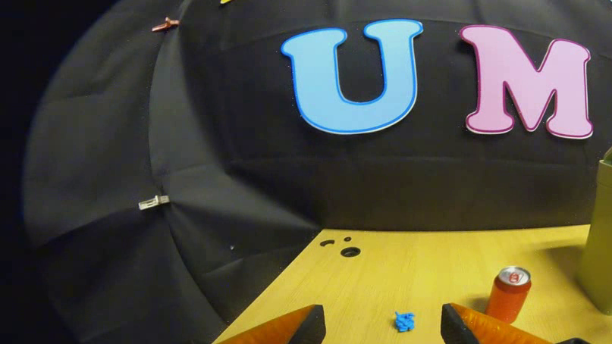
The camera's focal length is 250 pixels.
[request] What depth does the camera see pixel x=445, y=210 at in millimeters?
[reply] The distance from the camera to pixel x=445, y=210 is 541 mm.
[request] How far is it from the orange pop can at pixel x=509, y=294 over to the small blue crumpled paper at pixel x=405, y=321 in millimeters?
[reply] Taking depth into account, the orange pop can at pixel x=509, y=294 and the small blue crumpled paper at pixel x=405, y=321 are 174 mm apart.
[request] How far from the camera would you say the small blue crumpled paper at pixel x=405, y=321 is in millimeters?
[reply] From the viewpoint of this photo, the small blue crumpled paper at pixel x=405, y=321 is 292 mm away.
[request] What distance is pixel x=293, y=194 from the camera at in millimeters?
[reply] The picture puts pixel x=293, y=194 at a depth of 713 mm.
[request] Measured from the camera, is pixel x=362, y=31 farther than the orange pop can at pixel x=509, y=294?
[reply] yep
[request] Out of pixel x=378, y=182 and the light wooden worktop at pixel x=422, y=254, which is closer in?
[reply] Looking at pixel x=378, y=182 and the light wooden worktop at pixel x=422, y=254, the camera sits closer to the light wooden worktop at pixel x=422, y=254.
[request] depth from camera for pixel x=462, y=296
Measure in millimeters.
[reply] Pixel x=462, y=296 lies at roughly 321 mm from the camera.
